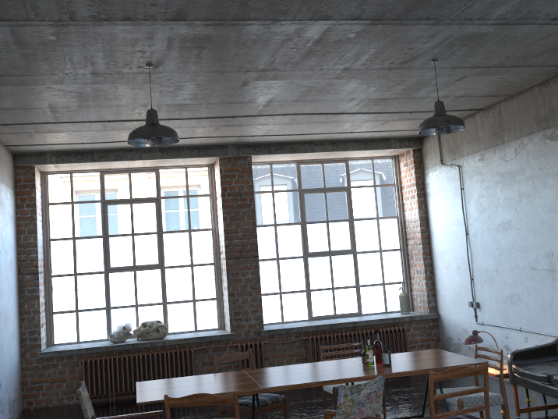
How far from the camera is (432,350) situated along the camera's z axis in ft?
23.8

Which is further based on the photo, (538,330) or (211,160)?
(211,160)

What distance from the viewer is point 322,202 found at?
1258 centimetres

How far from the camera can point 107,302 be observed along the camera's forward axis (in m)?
11.6

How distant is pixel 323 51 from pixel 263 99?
6.23 feet

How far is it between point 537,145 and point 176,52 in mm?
4936

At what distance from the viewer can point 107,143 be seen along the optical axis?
10514mm

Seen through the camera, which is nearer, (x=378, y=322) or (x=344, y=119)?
(x=344, y=119)

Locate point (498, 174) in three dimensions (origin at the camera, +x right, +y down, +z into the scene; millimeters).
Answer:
(3087, -495, 9721)

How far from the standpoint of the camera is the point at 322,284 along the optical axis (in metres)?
12.5

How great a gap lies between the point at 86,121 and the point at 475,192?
18.8 feet

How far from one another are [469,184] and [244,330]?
14.0 ft

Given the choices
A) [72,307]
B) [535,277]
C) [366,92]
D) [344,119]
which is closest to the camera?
[366,92]

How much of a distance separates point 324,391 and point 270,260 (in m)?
4.55

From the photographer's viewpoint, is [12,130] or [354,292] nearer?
[12,130]

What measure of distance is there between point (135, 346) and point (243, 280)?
6.51ft

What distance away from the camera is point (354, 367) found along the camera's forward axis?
654 cm

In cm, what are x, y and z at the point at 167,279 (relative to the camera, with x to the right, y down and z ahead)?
(-192, 120, 1190)

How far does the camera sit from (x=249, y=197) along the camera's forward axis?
11.5 metres

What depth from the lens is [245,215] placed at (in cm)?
1148

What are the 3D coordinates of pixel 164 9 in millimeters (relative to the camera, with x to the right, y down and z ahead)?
(-661, -1147, 3924)

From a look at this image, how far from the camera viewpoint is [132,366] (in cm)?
1069

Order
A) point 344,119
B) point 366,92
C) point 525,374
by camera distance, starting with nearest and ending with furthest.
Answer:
1. point 525,374
2. point 366,92
3. point 344,119
